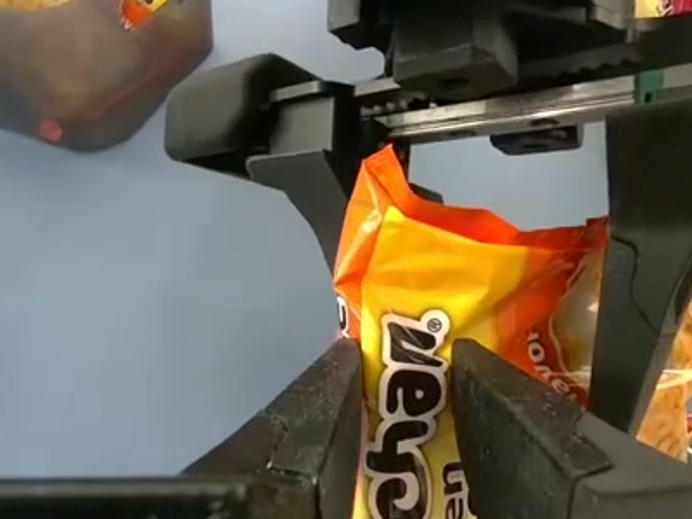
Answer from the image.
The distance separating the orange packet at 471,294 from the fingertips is 18 mm.
